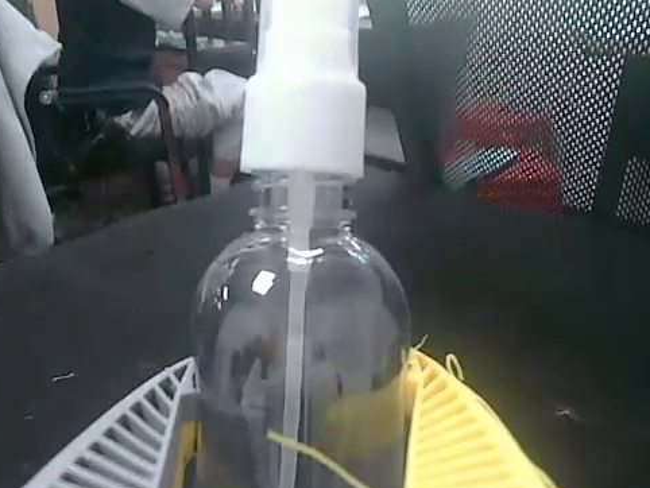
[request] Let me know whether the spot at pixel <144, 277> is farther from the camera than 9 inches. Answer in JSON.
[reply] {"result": true}
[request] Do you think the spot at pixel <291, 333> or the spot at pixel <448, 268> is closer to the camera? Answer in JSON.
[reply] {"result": "spot at pixel <291, 333>"}
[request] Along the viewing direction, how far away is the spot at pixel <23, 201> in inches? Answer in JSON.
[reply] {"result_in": 64.2}
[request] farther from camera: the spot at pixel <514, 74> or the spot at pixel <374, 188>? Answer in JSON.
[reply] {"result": "spot at pixel <374, 188>"}
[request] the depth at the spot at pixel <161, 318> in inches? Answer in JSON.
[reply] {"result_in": 14.2}
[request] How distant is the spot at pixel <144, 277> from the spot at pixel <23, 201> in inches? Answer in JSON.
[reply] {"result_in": 55.6}
